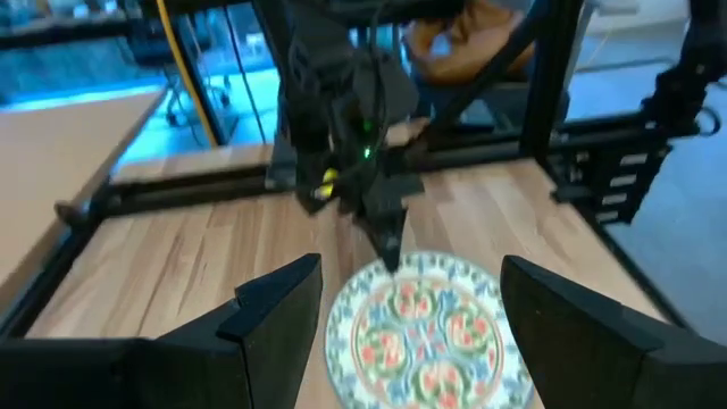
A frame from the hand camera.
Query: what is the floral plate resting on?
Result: The plate is on a light wooden tabletop.
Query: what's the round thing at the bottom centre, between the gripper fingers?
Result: a patterned plate
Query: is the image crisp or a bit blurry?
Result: a bit blurry
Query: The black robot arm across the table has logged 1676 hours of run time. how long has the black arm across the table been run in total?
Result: 1676 hours
Query: Which of these is closer to the viewer: the patterned plate located at column 423, row 327 or the point at column 67, row 315?
Result: The patterned plate located at column 423, row 327
Query: From the camera's point of view, which is nearer: the point at column 224, row 68 or the point at column 446, row 42?
Result: The point at column 446, row 42
Query: Now find how far the point at column 543, row 143 is from the patterned plate located at column 423, row 327.
Result: 15.1 in
